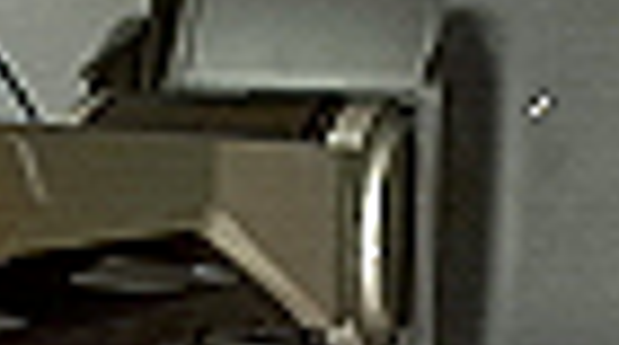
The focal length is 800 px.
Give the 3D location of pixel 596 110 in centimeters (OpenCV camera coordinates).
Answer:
(14.1, -3.0, 38.0)

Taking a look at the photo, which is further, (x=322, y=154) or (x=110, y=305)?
(x=322, y=154)

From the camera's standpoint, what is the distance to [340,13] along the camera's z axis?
0.470 m

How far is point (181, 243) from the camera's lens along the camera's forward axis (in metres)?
0.311

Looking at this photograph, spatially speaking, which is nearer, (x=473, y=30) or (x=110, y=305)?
(x=110, y=305)

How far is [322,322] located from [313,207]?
50 mm

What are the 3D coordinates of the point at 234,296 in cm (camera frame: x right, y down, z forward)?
(-2.7, 4.6, 30.9)

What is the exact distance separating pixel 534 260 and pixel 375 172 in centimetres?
10.2

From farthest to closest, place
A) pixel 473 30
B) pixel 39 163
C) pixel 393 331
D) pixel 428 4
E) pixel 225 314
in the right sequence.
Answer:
pixel 428 4
pixel 473 30
pixel 393 331
pixel 225 314
pixel 39 163

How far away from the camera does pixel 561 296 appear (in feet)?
1.235

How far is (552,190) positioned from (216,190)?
0.609ft

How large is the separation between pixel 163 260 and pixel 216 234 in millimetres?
55

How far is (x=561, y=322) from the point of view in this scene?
0.375 meters

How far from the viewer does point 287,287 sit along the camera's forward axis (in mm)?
309

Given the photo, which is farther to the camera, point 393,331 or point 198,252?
point 393,331

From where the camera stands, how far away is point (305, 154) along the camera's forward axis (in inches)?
12.15

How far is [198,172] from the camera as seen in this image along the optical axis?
0.868 ft

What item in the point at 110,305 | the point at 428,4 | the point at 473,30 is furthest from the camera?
the point at 428,4

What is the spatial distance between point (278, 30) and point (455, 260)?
0.188 meters

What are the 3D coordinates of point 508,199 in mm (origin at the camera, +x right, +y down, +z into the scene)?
(98, 13, 388)

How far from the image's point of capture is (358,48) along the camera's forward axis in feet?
1.509

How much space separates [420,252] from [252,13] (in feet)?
0.674

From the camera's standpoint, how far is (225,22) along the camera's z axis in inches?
19.86
